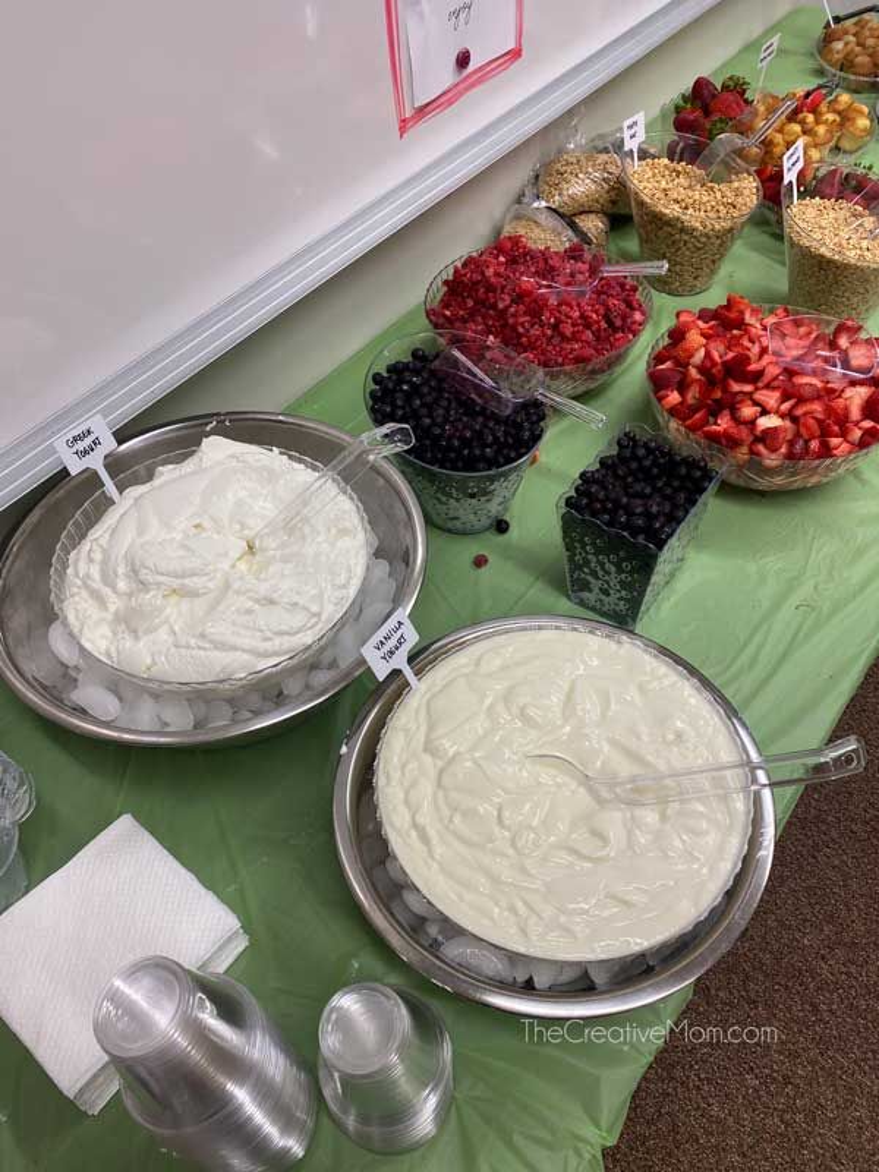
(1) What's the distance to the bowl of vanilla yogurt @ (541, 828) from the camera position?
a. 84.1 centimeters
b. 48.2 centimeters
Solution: a
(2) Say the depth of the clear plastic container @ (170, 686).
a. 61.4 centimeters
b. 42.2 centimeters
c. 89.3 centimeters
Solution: c
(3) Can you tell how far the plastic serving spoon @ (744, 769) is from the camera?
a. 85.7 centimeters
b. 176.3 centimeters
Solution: a
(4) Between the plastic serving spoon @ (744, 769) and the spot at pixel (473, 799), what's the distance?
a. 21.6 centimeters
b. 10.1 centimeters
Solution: a
